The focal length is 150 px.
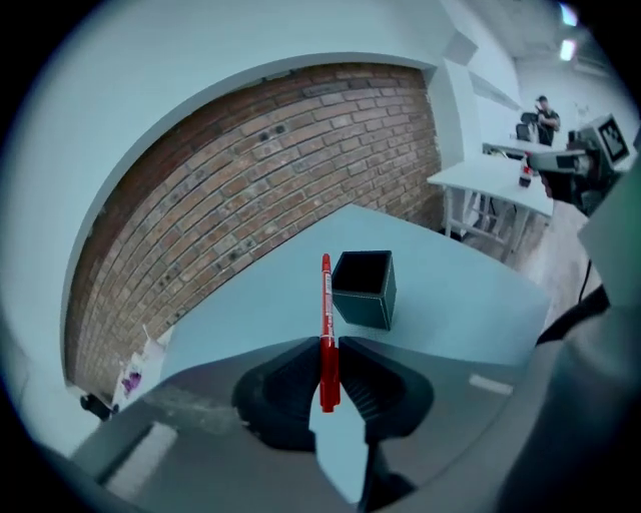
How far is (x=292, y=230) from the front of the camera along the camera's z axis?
2.190 feet

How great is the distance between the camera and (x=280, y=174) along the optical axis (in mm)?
543

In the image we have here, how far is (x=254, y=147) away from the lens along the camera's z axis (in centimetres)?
45.9

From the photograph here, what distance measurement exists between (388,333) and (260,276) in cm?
47.0

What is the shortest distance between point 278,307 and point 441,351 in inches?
14.26

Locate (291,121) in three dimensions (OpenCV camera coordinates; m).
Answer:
(-0.121, -0.536, 0.460)

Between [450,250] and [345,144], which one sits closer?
[450,250]

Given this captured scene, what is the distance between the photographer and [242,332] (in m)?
0.370

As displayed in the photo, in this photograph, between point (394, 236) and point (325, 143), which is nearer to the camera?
point (394, 236)

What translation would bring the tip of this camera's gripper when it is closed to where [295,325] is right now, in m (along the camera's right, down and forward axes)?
(-0.069, 0.092, 0.210)

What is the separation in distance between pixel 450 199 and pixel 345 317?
78.0 cm

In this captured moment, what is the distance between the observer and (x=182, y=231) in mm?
472

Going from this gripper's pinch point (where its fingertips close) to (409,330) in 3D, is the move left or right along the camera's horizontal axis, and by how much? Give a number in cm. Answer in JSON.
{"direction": "right", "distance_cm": 13.2}

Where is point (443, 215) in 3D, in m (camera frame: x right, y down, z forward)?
(1.053, -0.388, 1.103)

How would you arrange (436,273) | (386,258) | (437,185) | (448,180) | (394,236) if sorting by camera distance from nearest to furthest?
(386,258) → (436,273) → (394,236) → (448,180) → (437,185)

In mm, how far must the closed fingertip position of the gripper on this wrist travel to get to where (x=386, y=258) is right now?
147

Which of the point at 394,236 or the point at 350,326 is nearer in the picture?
the point at 350,326

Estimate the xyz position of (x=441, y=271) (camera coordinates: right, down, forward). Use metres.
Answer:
(0.238, 0.022, 0.262)

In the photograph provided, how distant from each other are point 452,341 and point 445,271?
142 mm

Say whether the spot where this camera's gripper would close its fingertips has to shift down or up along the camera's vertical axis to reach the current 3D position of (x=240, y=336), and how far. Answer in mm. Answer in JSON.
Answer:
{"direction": "down", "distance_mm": 156}

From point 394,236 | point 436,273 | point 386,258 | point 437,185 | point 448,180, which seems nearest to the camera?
point 386,258

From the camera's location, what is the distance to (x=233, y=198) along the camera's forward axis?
51.2 cm

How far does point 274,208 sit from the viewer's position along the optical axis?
1.948 ft

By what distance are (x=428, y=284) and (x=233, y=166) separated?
0.691 metres

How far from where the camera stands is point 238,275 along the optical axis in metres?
0.632

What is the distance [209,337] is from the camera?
40.9cm

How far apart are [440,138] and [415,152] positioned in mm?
286
